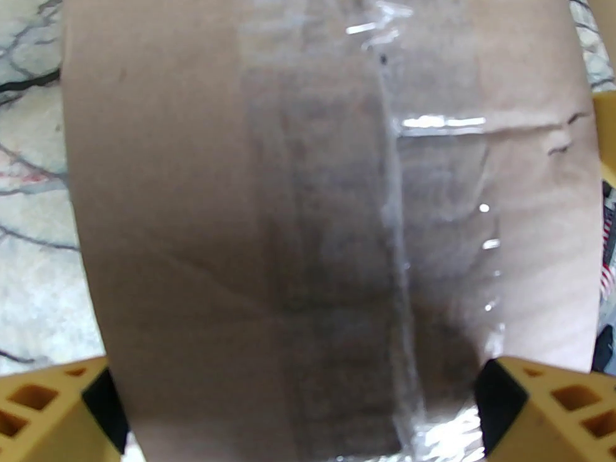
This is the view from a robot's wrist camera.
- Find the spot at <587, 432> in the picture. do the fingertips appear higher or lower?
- higher
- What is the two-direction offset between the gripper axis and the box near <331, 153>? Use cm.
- right 1 centimetre and up 5 centimetres
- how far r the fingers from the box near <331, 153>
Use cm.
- approximately 5 centimetres
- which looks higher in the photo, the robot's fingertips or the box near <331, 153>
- the box near <331, 153>
